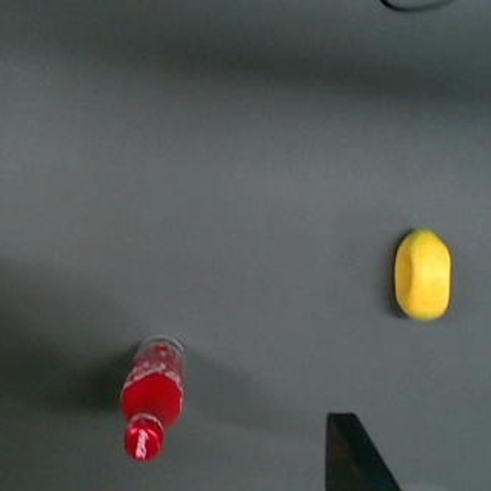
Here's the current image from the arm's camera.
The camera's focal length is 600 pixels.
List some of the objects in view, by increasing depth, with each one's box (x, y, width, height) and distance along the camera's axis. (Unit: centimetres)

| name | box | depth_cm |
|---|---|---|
| red bottle | [122, 336, 63, 126] | 48.6 |
| yellow object | [394, 229, 57, 91] | 55.0 |

